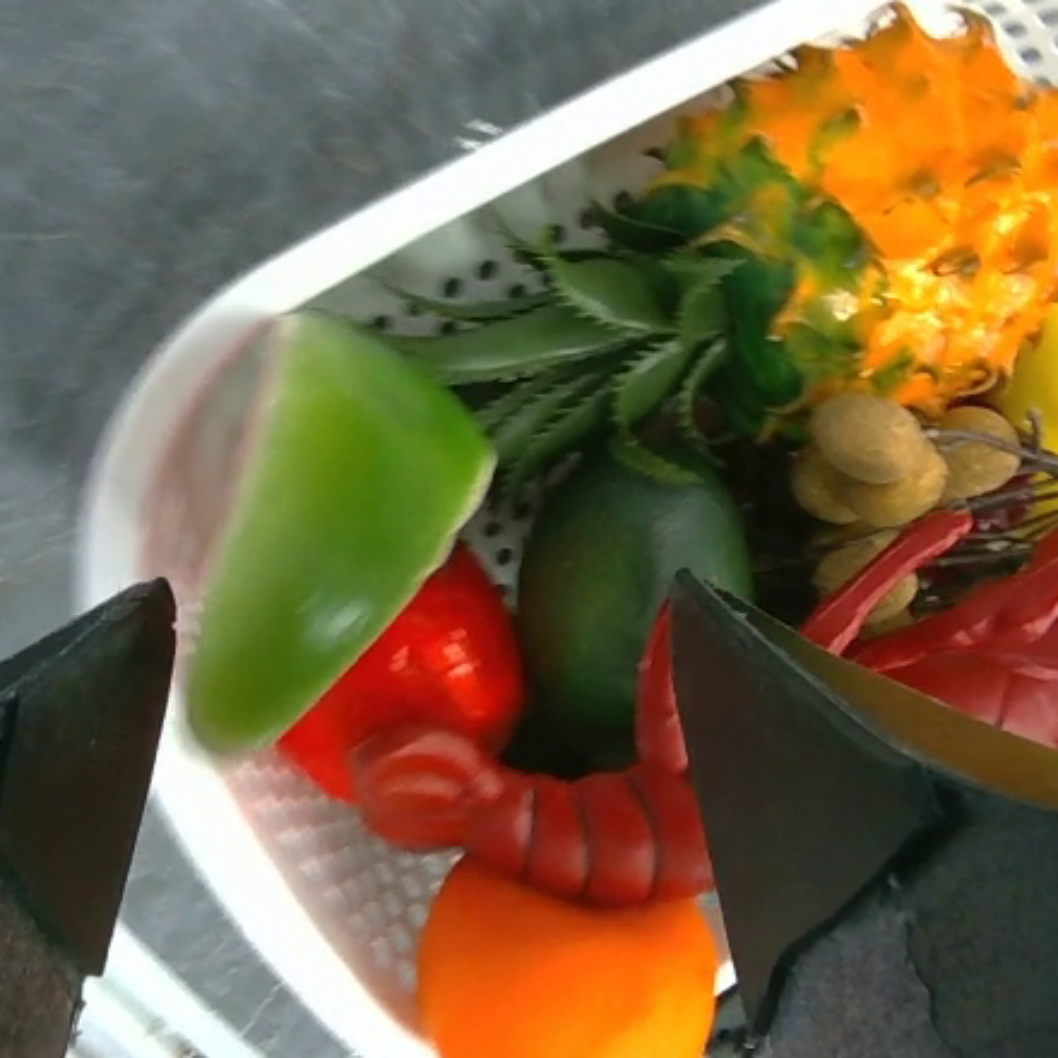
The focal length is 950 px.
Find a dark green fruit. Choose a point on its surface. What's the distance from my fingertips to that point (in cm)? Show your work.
Where the fingertips would meet: at (419, 603), depth ≈ 14.9 cm
Dark green fruit: at (621, 590), depth ≈ 21.2 cm
Forward = object depth - fingertip depth = 21.2 - 14.9 = 6.3 cm
Right of the fingertips ≈ 4.5 cm
Down from the fingertips ≈ 0.5 cm
Total distance = sqrt(forward^2 + right^2 + down^2) = sqrt(6.3^2 + 4.5^2 + 0.5^2) = 7.8 cm
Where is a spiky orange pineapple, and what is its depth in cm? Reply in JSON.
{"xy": [922, 171], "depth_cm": 20.4}
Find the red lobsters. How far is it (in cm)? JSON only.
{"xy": [573, 828], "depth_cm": 22.0}
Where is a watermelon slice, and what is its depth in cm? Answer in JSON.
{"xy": [323, 518], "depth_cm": 13.4}
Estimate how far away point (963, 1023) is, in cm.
7.0
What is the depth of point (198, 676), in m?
0.124
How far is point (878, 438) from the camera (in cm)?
20.5
